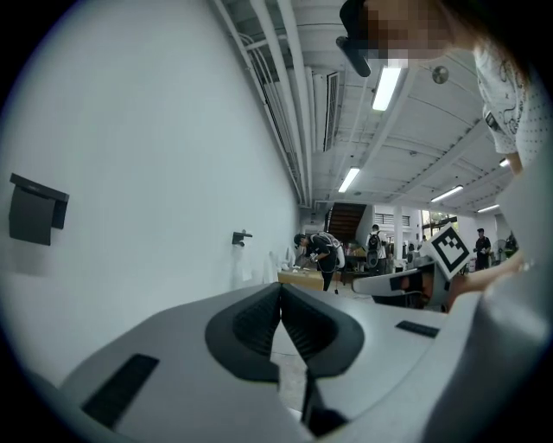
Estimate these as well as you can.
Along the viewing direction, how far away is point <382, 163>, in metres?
2.198 m
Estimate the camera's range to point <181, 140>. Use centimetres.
49.3 cm
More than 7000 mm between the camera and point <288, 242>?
no
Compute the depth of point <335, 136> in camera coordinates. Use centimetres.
182.1 cm
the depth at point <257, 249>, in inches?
59.3 in
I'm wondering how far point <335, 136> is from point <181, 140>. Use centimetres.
218.8 cm
